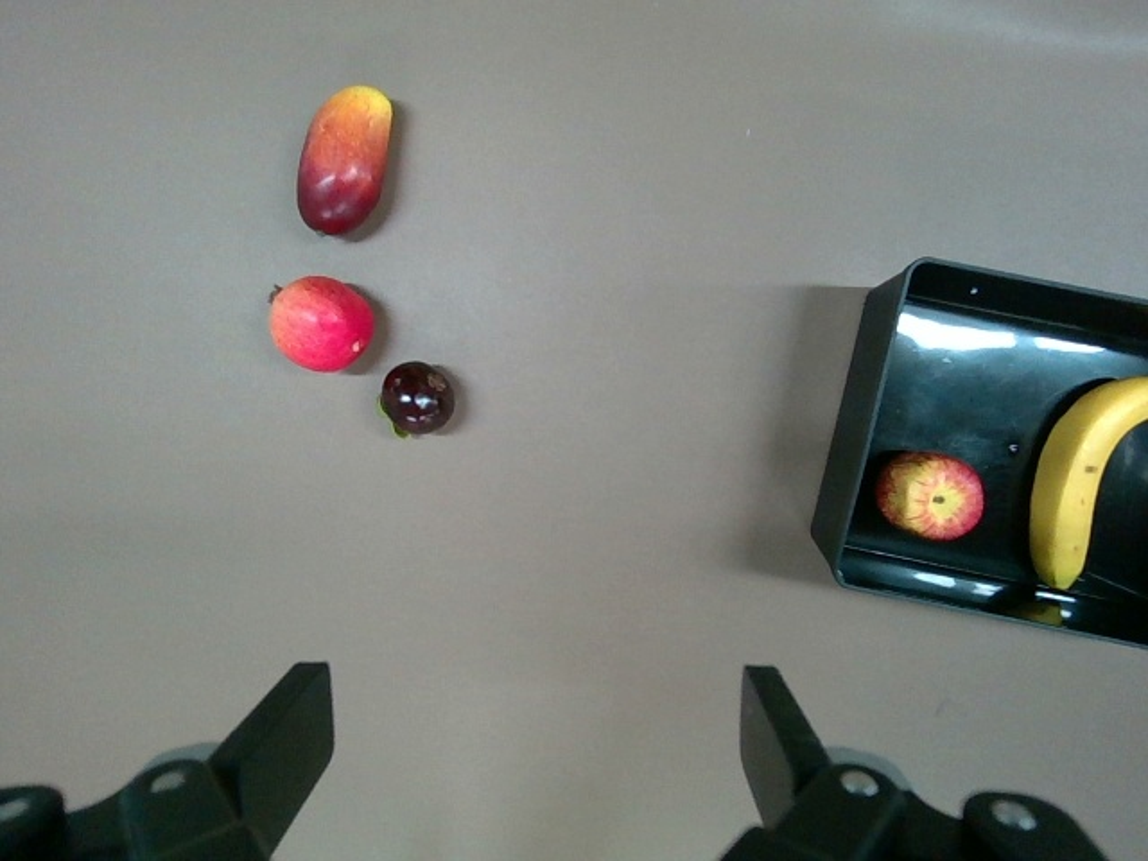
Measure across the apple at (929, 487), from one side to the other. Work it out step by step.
Actual span ≈ 6.7 cm
Edge pixels: (929, 452), (929, 539)
Span in the image = 539 - 452 = 87 px
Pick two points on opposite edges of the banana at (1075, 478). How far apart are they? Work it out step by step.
Actual span ≈ 16.6 cm
Edge pixels: (1036, 571), (1117, 381)
Span in the image = sqrt((1117 - 1036)^2 + (571 - 381)^2) = 207 px
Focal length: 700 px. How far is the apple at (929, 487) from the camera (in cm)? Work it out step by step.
Depth = focal length * actual span / span in the image = 700 * 6.7 / 87 = 53.9 cm
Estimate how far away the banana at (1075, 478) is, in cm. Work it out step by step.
Depth = focal length * actual span / span in the image = 700 * 16.6 / 207 = 56.1 cm
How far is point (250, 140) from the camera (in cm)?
59.4
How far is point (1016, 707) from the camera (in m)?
0.61
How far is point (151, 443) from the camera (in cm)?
63.0
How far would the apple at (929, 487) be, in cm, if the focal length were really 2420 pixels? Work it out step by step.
Depth = focal length * actual span / span in the image = 2420 * 6.7 / 87 = 186.4 cm
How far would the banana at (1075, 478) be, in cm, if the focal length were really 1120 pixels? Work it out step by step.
Depth = focal length * actual span / span in the image = 1120 * 16.6 / 207 = 89.8 cm
